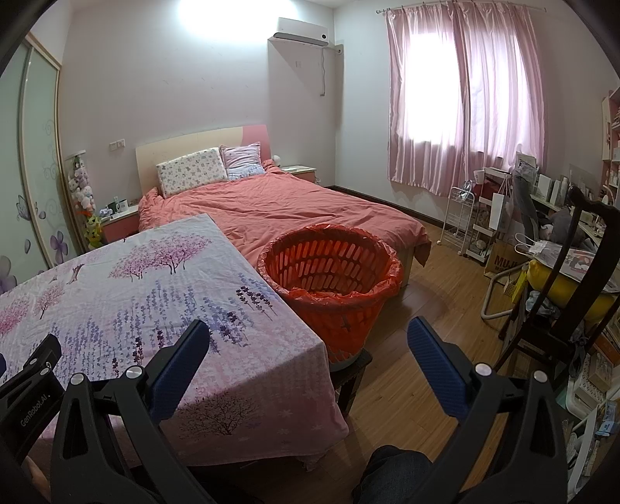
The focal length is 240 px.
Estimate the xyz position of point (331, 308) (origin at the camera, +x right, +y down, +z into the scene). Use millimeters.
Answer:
(32, 83, 347)

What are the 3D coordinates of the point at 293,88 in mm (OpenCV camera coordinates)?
(-211, -2023, 2468)

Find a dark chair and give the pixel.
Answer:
(584, 290)

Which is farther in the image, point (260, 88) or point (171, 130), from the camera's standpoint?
point (260, 88)

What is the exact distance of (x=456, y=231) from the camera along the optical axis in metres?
2.10

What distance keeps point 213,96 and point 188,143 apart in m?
0.58

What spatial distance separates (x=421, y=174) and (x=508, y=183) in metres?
1.11

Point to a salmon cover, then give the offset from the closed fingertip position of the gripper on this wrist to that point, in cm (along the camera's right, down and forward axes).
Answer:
(279, 209), offset (-19.3, -29.8, 133.1)

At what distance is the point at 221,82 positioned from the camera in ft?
6.44

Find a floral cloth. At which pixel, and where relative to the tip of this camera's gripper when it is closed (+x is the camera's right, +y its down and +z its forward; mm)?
[136, 295], offset (-314, 41, 212)

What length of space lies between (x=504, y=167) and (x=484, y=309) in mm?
1302

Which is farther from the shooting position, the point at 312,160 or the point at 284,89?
the point at 312,160

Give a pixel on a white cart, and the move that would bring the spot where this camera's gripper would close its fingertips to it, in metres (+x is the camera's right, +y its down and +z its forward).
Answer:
(459, 217), offset (1.491, -0.380, 1.913)

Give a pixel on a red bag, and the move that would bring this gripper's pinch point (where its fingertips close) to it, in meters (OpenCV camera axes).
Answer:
(329, 271), offset (0.049, 0.014, 0.484)

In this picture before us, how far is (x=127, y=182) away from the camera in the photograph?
1.80 m

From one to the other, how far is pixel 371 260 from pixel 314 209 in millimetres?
936

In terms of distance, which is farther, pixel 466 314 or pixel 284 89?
pixel 284 89

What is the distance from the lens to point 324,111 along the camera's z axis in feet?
9.37

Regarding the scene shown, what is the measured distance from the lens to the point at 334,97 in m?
2.84

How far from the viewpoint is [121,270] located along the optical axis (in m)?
0.40

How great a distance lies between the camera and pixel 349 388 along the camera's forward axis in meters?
0.63

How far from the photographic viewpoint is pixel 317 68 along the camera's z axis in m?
2.50
